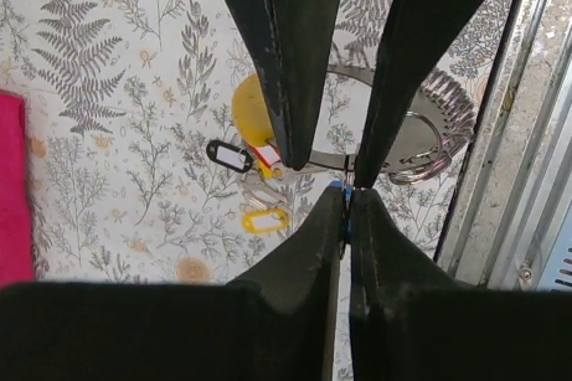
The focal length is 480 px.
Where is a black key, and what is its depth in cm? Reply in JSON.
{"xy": [228, 155], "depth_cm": 45.0}
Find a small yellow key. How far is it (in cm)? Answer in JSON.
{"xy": [264, 219], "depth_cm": 46.5}
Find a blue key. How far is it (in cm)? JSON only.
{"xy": [349, 195], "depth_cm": 13.2}
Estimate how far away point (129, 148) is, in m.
0.476
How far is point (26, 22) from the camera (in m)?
0.458
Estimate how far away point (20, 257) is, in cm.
52.7
